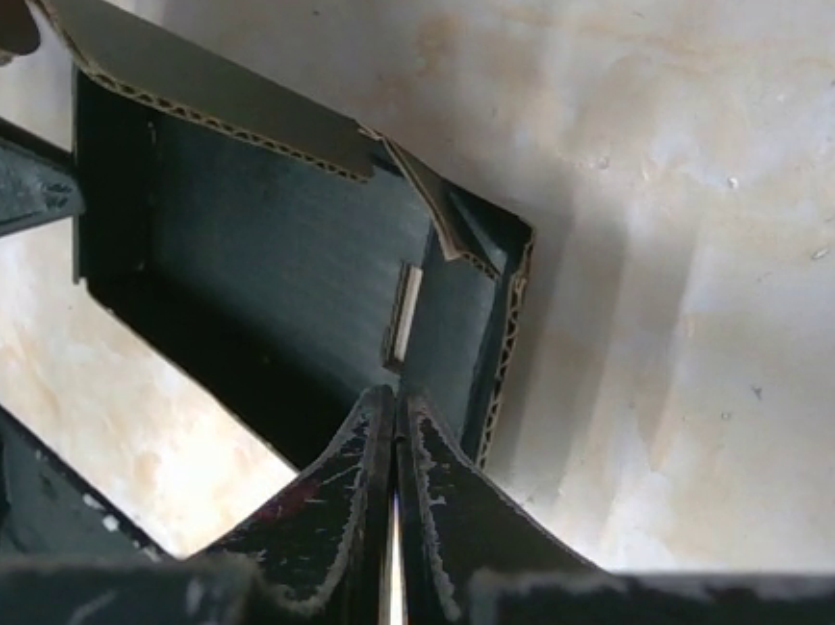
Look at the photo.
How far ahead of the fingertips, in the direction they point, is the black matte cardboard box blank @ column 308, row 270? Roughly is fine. 8 centimeters or so.
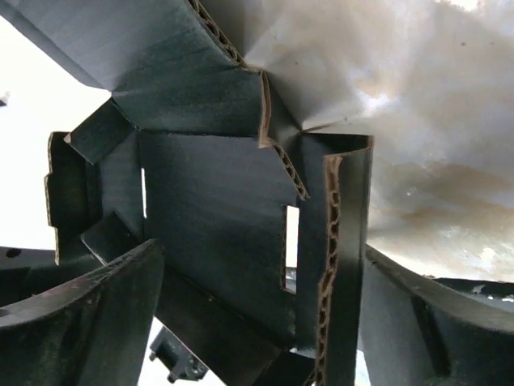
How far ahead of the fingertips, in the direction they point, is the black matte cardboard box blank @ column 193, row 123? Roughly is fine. 3 centimeters or so.
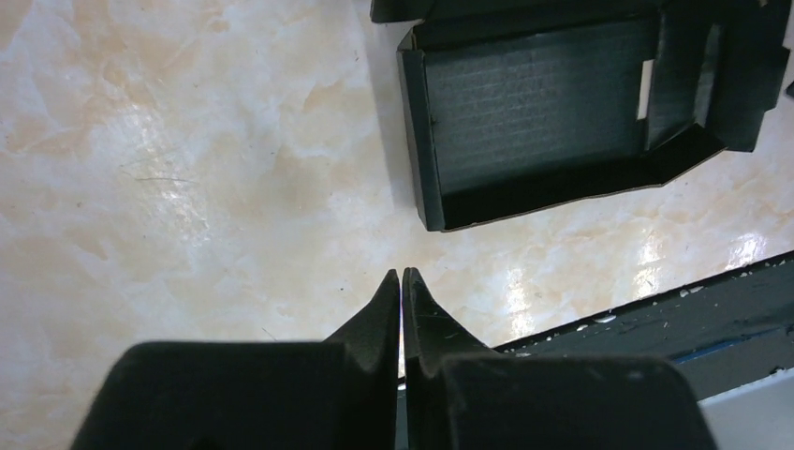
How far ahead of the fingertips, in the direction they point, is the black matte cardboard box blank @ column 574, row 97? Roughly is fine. 10 centimeters or so.
